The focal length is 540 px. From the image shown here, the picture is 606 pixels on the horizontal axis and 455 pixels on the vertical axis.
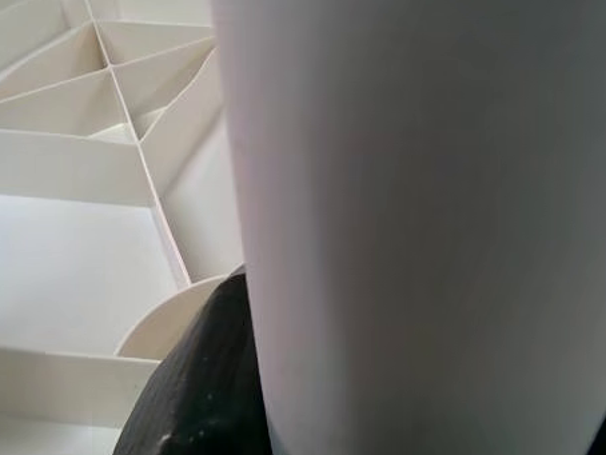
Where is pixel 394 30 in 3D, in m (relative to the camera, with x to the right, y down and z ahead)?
(0.007, -0.015, 0.040)

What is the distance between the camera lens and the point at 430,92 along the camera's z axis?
0.136 feet

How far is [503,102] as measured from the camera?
0.136 ft

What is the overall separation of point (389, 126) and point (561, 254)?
2.0 cm

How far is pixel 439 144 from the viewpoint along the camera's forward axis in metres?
0.044

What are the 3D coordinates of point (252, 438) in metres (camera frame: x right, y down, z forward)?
(-0.005, 0.023, 0.059)

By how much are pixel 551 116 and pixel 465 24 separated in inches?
0.41

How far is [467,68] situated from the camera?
4.0 centimetres

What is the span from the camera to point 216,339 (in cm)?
6.3

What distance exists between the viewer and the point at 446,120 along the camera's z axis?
0.139ft

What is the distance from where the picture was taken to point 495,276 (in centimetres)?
4.9

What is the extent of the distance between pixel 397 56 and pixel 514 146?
12 millimetres

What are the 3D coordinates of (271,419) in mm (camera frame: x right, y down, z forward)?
(-3, 21, 60)

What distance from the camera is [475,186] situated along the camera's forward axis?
45 millimetres

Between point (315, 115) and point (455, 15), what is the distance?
0.045ft

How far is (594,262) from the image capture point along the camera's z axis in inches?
1.91
